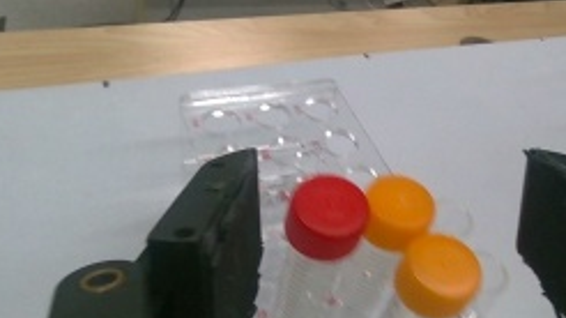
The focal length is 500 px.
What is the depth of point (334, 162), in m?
0.219
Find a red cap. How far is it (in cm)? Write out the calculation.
Pixel: (325, 224)
Opposite edges: (326, 176), (326, 259)
Apparent span = 259 - 176 = 83 px
Real span ~ 2.1 cm
Distance from the camera = focal length * real span / apparent span = 500 * 2.1 / 83 = 12.7 cm
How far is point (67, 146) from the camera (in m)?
0.289
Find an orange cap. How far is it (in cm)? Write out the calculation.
Pixel: (436, 277)
Opposite edges: (418, 315), (456, 241)
Apparent span = sqrt((456 - 418)**2 + (315 - 241)**2) = 83 px
Real span ~ 2.2 cm
Distance from the camera = focal length * real span / apparent span = 500 * 2.2 / 83 = 13.3 cm
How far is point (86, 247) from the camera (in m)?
0.247
